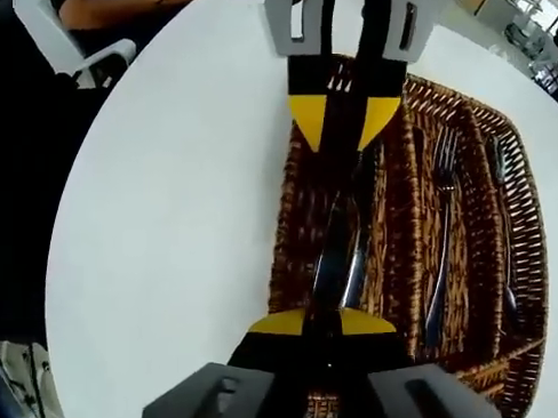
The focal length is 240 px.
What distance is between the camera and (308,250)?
6.70 inches

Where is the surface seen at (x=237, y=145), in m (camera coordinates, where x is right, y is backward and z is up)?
(-0.038, -0.205, 0.055)

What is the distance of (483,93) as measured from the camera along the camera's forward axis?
25.1 centimetres

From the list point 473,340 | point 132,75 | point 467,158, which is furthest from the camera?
point 132,75

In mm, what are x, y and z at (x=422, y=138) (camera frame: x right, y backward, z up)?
(141, -202, 71)

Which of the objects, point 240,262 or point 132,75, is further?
point 132,75

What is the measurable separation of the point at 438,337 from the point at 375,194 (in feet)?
0.443

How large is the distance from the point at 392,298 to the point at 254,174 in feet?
0.470

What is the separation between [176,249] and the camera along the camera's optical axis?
0.173 metres

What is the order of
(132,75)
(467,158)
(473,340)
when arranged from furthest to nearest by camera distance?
(132,75), (467,158), (473,340)

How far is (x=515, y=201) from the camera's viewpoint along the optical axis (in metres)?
0.168

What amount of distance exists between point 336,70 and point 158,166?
17.9 cm

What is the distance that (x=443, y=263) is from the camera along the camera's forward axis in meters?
0.164

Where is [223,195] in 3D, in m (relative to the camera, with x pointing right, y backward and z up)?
(-0.044, -0.189, 0.010)

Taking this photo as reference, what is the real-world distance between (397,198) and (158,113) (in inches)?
9.42

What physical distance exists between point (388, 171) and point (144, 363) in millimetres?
257

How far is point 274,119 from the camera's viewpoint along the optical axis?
21.6cm

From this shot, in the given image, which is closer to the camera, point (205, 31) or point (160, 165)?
point (160, 165)

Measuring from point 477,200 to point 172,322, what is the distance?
272mm

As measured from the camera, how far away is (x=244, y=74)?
23.5 cm

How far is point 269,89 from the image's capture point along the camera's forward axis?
0.229m

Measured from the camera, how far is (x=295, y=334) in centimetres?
8.8

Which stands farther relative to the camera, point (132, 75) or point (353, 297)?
point (132, 75)
